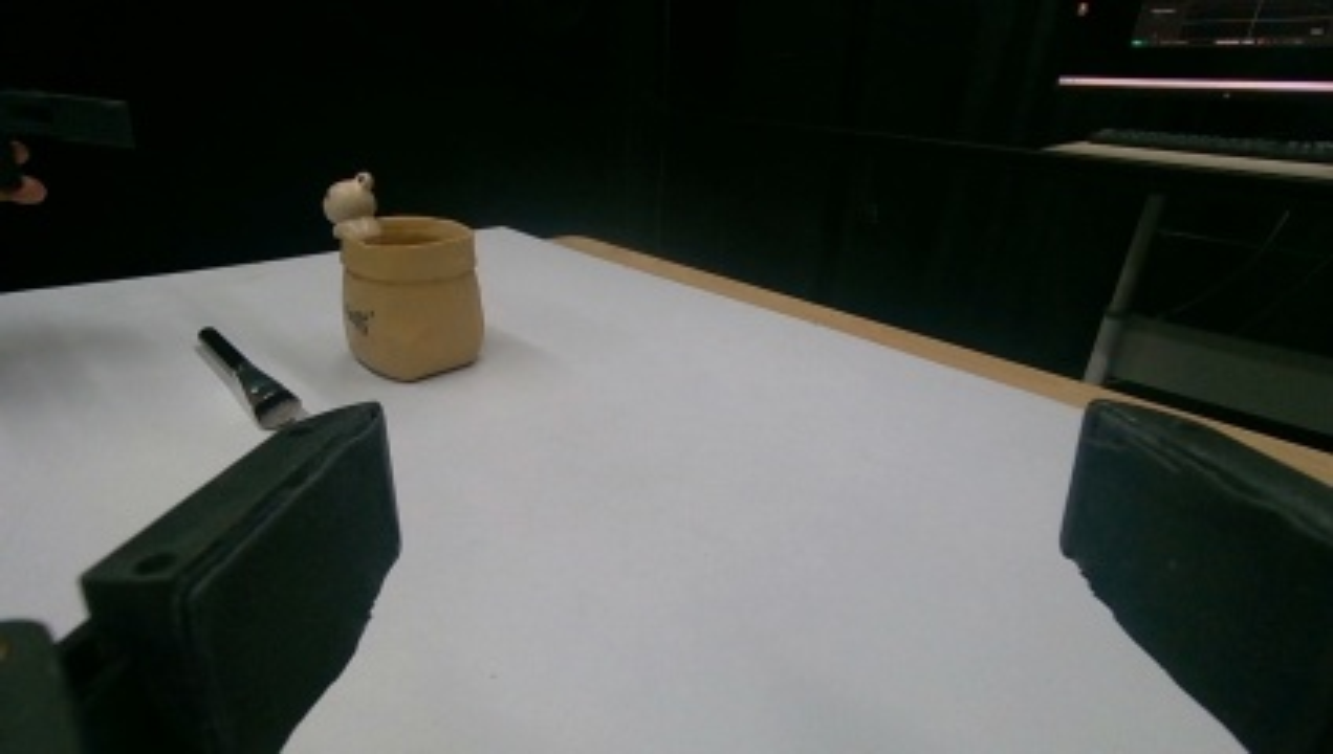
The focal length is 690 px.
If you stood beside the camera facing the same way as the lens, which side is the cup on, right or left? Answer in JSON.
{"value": "left"}
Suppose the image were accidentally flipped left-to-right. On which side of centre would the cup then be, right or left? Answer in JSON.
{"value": "right"}
